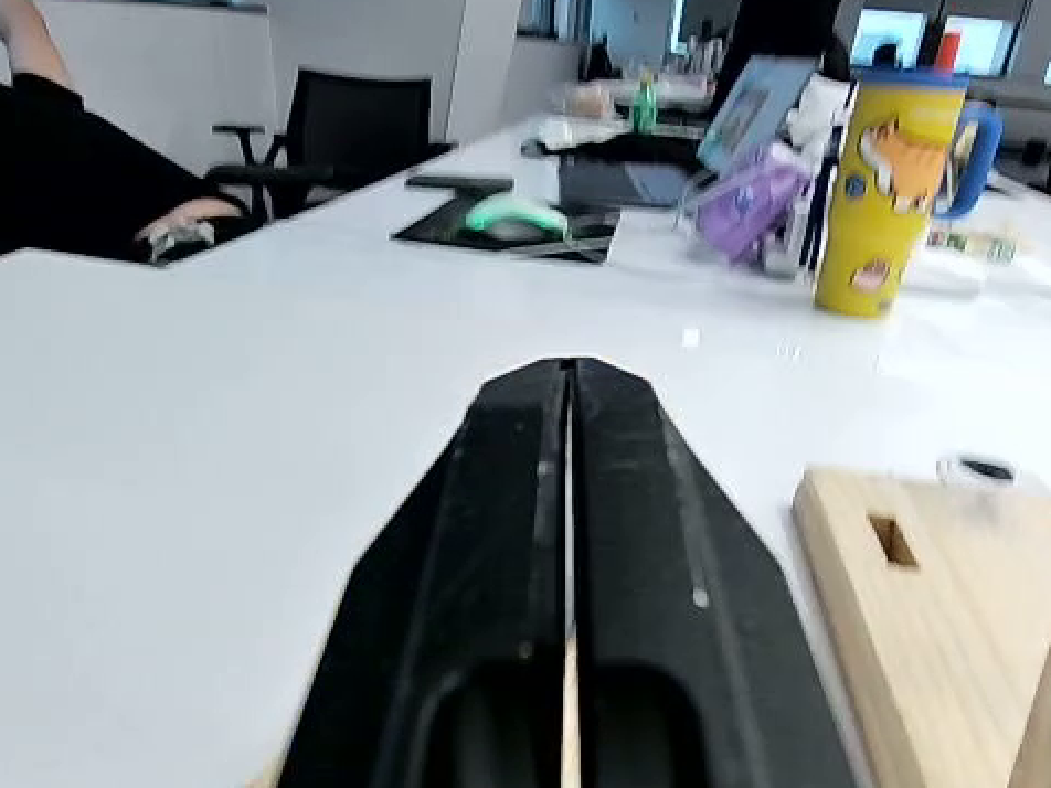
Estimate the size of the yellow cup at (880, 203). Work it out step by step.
True size ~ 20.4 cm
Endpoints: (848, 313), (919, 74)
Apparent size = sqrt((919 - 848)**2 + (313 - 74)**2) = 249 px
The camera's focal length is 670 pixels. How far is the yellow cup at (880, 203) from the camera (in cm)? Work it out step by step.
Distance from the camera = focal length * true size / apparent size = 670 * 20.4 / 249 = 54.9 cm
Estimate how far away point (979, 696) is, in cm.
21.3
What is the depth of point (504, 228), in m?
0.767
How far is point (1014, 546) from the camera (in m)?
0.283
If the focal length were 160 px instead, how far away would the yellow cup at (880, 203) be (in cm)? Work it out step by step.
Distance from the camera = focal length * true size / apparent size = 160 * 20.4 / 249 = 13.1 cm
